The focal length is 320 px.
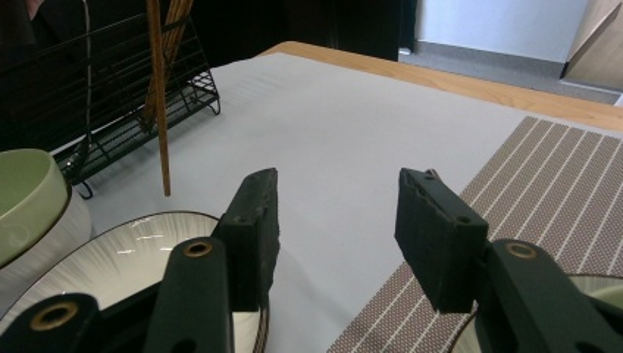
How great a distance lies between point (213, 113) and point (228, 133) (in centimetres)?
6.2

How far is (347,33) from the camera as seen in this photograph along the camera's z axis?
4.913 feet

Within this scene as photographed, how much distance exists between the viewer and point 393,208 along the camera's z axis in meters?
0.268

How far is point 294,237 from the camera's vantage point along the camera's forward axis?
264 millimetres

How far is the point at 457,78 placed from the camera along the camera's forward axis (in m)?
0.436

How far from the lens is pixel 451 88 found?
41.8 centimetres

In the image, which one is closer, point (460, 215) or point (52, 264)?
point (460, 215)

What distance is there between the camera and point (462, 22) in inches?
64.34

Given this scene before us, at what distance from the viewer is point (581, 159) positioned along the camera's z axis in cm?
27.0

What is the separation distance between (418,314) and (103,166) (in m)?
0.340

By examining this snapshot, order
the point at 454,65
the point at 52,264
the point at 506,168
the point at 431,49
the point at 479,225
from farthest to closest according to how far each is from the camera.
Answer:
the point at 431,49, the point at 454,65, the point at 506,168, the point at 52,264, the point at 479,225

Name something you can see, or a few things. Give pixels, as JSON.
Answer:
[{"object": "chopstick", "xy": [157, 94]}]

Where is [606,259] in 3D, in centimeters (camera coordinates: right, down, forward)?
(19.2, 5.4, 20.6)

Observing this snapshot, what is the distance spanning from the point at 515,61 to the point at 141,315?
1.888 m

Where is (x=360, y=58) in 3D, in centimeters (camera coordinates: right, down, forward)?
(8.6, -20.0, 53.9)

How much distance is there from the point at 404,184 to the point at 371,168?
0.213 metres

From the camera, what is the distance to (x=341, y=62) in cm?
53.5

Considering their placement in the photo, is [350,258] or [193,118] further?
[193,118]
